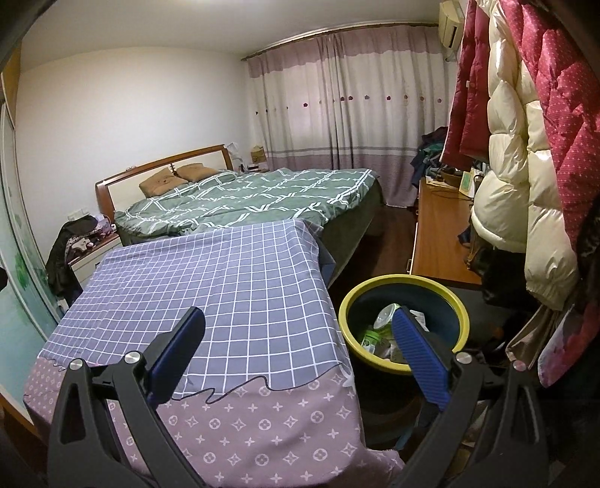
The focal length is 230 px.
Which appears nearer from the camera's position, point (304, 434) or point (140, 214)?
point (304, 434)

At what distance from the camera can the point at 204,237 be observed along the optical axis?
570 mm

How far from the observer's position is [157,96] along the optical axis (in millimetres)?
1985

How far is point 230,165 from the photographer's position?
10.369 ft

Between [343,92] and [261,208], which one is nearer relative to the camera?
[261,208]

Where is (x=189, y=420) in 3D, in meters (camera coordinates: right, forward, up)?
(-0.115, 0.173, -0.188)

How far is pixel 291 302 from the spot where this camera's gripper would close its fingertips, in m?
0.224

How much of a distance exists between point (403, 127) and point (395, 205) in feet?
3.406

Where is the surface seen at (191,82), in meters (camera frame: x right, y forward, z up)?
(-1.442, 2.320, 2.221)

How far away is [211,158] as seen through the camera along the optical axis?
288.0 centimetres

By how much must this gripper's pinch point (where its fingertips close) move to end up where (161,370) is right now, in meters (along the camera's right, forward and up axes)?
(-0.051, -0.065, -0.009)

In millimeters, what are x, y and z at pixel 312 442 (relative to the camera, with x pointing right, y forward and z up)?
(14, 154, -181)

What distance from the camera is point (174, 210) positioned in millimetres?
1709

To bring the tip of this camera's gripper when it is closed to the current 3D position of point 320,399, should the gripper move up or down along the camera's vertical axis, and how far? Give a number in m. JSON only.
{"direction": "down", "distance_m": 0.120}

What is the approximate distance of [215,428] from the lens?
16.9cm

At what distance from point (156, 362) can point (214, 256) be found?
18.29 inches

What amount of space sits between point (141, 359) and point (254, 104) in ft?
12.936

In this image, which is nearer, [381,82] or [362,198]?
[362,198]

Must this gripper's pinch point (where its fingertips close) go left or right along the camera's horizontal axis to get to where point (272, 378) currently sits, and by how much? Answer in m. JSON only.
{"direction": "left", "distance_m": 0.030}

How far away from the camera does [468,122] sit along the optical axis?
43.2 centimetres

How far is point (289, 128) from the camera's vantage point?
3125 millimetres

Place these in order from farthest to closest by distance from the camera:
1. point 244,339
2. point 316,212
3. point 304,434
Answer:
point 316,212 → point 244,339 → point 304,434

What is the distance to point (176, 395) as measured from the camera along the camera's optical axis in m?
0.202

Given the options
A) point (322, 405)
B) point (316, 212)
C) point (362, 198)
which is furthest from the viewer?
point (362, 198)

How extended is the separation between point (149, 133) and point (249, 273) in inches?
105.91

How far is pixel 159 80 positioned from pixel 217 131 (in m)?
1.213

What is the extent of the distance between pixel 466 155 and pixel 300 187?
137.4 centimetres
